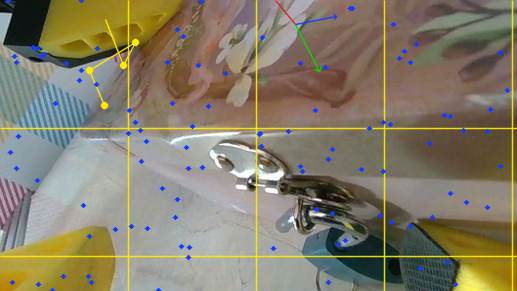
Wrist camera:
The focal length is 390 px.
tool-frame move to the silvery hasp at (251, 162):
Left 1 millimeter, up 24 millimeters and forward 1 millimeter
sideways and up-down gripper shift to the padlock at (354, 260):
Right 28 millimeters and down 17 millimeters
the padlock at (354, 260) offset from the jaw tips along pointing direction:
11 millimeters
